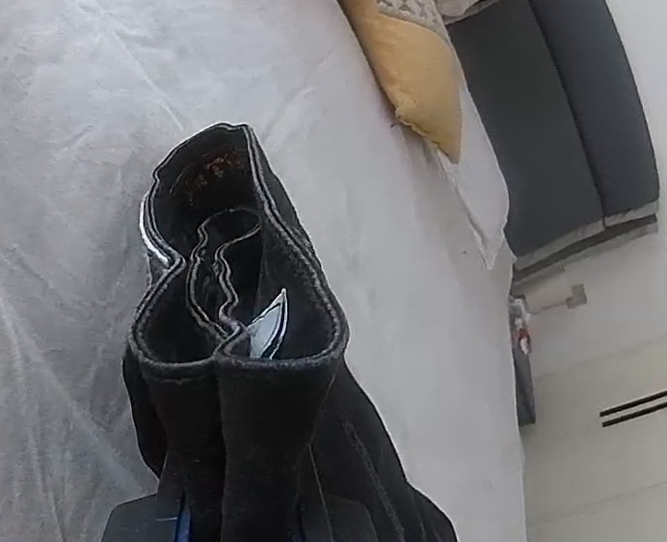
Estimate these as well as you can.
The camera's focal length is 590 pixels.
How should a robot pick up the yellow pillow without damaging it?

Grip it gently but securely by an edge or corner, as it is soft and will squash.

Would you say the black pants at (255, 452) is behind point (591, 316), depth-wise, from the camera's view? Write 1 for yes and 0 for no.

0

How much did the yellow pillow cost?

Can't tell from the photo.

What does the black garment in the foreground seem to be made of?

It seems to be made of a thick woven fabric, such as denim.

